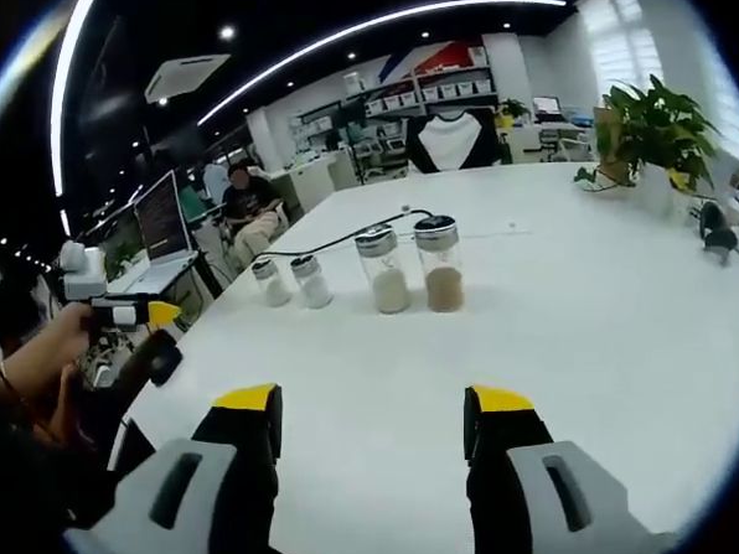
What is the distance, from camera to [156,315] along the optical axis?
0.809ft

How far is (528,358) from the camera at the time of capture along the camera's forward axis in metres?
0.245

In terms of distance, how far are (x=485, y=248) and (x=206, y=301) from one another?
2.348 meters

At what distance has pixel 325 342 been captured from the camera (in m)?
0.371

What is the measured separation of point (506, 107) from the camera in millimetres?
2260

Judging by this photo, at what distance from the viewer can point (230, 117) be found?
478.9cm

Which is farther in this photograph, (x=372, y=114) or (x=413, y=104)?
(x=372, y=114)

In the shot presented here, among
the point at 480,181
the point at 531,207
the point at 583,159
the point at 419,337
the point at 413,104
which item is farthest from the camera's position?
the point at 413,104

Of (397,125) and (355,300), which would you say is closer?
(355,300)

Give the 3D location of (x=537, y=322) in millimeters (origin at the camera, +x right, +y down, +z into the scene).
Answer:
(213, 59, 279)

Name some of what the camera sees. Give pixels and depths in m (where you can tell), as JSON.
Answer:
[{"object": "brown bottle", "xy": [442, 264], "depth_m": 0.316}, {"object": "person", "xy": [242, 205], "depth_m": 2.095}, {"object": "plant", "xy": [655, 130]}, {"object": "table", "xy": [574, 347], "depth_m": 0.226}]

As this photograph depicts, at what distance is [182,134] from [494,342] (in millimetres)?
2129

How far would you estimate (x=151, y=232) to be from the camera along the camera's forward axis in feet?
2.081

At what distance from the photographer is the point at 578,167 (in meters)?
0.701

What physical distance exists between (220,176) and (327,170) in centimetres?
165.8

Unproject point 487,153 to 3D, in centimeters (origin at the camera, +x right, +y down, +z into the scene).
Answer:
(49.6, -51.9, 92.5)

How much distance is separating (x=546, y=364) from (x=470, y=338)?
0.102 m

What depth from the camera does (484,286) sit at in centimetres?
36.8
